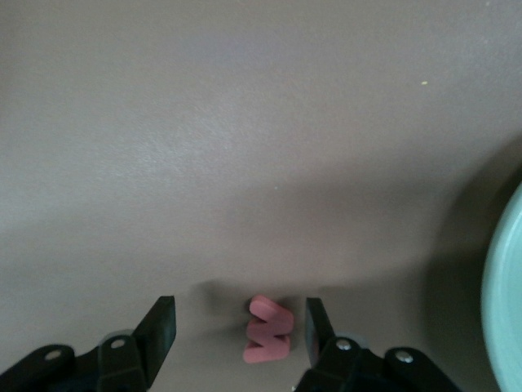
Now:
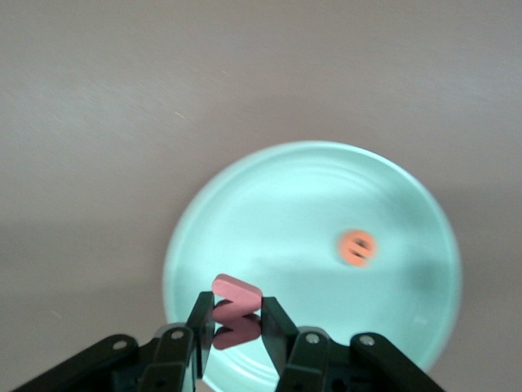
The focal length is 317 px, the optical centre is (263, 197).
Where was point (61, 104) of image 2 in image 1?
[260, 111]
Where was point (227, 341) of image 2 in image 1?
moved
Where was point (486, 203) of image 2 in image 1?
out of view
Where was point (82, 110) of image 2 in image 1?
[289, 112]
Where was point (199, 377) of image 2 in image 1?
on the gripper
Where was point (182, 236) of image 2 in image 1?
[498, 256]
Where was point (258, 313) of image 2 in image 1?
moved
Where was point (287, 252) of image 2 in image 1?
out of view
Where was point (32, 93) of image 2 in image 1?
[222, 106]
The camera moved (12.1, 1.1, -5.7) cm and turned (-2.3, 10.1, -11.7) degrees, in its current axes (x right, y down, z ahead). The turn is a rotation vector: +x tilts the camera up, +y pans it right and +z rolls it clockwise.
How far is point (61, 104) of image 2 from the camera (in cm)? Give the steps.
In image 1: (260, 111)
Lens distortion: small
Without the rotation = (260, 111) rotated by (2.3, -10.1, 11.7) degrees = (223, 92)
Shift in x = 223 - 61 = 162 px
Pixels from centre = 223 - 263 = -40 px
Depth = (focal length × move right - pixels from centre × move ahead) / shift = (317 × 12.1 - (-40) × (-5.7)) / 162 = (3835.7 - 228) / 162 = 3607.7 / 162 = 22.3 cm
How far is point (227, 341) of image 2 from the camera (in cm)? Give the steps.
In image 1: it moved, so can't triangulate
Estimated depth ≈ 14.9 cm
